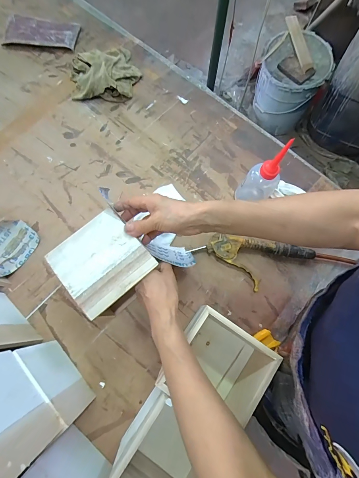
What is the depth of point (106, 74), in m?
0.567
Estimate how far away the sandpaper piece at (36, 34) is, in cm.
63.9
